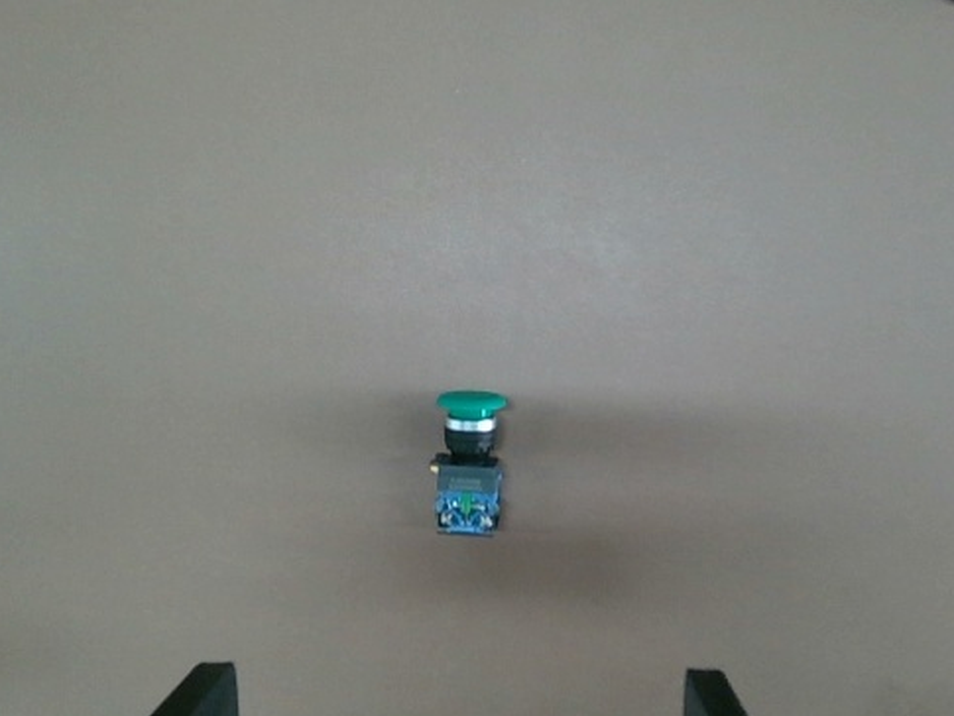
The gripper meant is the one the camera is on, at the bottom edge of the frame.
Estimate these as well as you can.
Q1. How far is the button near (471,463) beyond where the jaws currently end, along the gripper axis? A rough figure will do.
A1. 0.26 m

